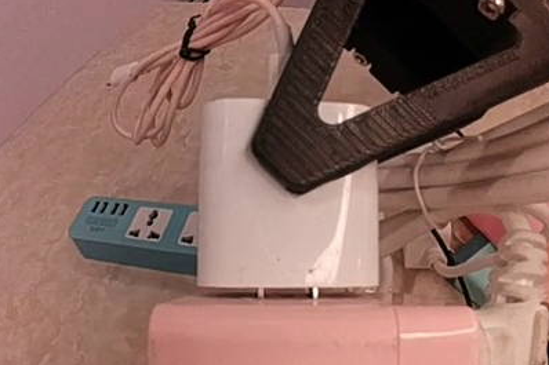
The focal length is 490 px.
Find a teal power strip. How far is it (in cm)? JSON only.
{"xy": [142, 234], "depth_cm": 38.5}
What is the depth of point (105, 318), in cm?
36.9
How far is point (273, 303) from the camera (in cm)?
9.0
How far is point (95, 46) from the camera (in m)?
0.659
